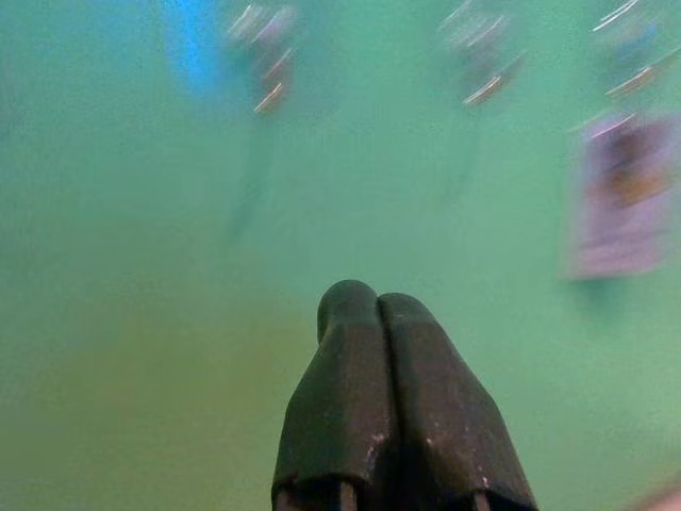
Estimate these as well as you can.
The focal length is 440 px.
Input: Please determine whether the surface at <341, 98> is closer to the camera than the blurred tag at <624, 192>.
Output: Yes.
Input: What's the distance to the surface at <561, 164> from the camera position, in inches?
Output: 8.5 inches.
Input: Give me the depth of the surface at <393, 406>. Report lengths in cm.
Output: 6.3 centimeters.
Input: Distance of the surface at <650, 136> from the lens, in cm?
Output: 23.3 centimeters.
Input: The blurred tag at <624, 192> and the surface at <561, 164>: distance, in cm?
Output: 5.2 centimeters.
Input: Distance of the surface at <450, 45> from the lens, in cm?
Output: 17.7 centimeters.
